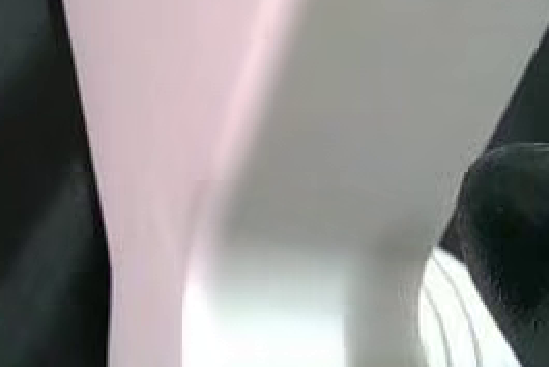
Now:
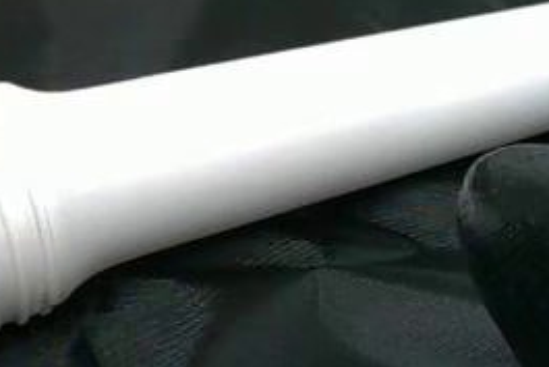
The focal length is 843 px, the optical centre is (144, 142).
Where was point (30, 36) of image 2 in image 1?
hidden
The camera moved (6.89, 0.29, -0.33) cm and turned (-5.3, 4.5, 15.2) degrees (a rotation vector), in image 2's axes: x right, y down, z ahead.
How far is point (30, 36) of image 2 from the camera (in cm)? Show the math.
In image 1: hidden, so can't triangulate
Estimated depth ~ 21.6 cm
